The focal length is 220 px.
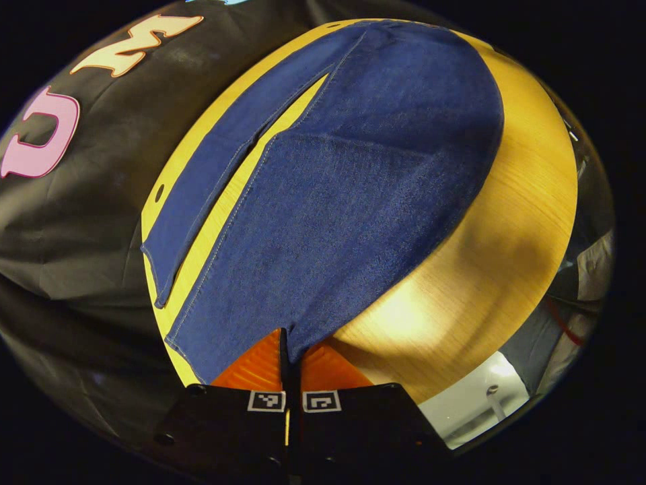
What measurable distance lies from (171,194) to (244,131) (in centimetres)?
22.9

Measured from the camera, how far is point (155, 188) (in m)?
0.494

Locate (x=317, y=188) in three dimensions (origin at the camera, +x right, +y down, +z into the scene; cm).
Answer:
(-0.3, -4.8, 16.5)

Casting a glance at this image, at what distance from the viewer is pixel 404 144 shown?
132mm

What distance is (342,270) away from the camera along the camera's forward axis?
0.444 feet

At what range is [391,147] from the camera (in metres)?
0.136

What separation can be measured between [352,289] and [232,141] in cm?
29.6

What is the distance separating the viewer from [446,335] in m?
0.099

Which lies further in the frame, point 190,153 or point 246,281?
point 190,153

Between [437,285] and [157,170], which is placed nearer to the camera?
[437,285]

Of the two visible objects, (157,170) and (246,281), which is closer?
(246,281)

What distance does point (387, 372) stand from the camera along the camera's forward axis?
0.353ft

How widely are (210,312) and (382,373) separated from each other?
0.590ft

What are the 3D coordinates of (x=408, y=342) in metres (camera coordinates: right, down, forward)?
(0.053, 0.066, 0.109)

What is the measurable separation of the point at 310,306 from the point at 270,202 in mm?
110

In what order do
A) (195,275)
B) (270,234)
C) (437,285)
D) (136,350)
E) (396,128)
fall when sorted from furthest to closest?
(136,350) → (195,275) → (270,234) → (396,128) → (437,285)

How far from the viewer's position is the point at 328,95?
192 millimetres

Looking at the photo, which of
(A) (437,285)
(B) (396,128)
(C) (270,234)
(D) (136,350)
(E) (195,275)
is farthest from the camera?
(D) (136,350)

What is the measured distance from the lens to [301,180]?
176 mm

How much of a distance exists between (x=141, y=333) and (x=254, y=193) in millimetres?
731

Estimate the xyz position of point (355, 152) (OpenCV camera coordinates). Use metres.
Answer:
(0.027, -0.078, 0.152)

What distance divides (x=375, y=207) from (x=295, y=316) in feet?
0.332

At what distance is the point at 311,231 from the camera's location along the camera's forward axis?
158 millimetres
